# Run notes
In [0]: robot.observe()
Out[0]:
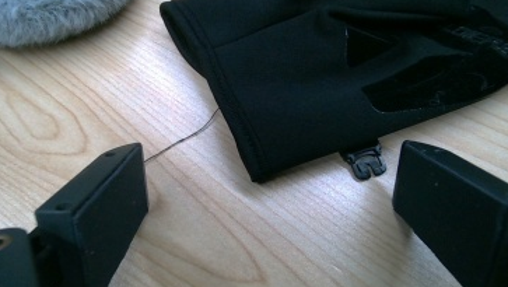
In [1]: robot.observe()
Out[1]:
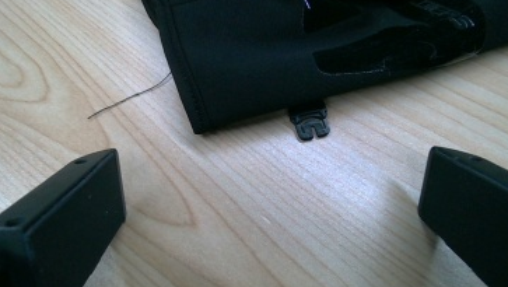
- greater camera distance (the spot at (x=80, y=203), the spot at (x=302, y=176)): spot at (x=302, y=176)
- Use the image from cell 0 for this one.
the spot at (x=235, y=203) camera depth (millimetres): 101
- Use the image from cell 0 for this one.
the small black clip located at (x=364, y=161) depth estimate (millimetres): 108
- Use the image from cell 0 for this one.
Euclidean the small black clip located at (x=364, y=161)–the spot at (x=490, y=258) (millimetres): 49
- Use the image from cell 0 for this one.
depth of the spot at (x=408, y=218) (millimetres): 93
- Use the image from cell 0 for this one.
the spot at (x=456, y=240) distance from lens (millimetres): 69
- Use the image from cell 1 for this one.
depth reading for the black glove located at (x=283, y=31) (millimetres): 114
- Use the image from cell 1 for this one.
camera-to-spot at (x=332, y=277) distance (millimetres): 90
